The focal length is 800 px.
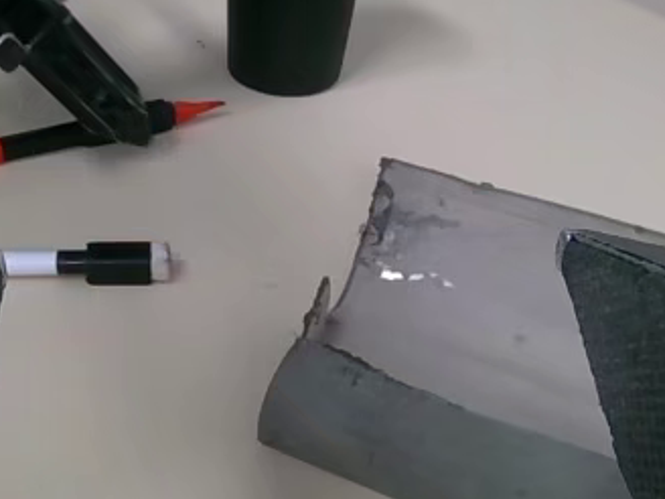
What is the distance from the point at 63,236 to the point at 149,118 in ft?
0.23

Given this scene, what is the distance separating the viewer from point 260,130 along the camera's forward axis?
14.80 inches

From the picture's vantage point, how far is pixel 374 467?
22.2cm

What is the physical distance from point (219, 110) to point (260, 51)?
3.4 cm

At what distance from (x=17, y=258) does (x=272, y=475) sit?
122 millimetres

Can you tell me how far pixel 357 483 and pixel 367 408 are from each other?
2.1 centimetres

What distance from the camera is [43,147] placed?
0.34 m

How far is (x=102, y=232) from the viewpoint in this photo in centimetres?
30.6

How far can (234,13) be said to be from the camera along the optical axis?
0.38m

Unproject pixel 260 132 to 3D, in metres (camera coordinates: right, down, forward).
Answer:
(-0.034, -0.055, 0.374)

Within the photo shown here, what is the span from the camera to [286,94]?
0.40 m

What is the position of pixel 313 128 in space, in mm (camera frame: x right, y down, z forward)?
(-10, -57, 382)

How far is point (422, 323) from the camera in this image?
0.28m

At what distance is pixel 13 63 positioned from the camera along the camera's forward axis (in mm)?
295

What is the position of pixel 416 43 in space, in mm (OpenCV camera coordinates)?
(47, -119, 470)

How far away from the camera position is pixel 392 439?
0.23 m
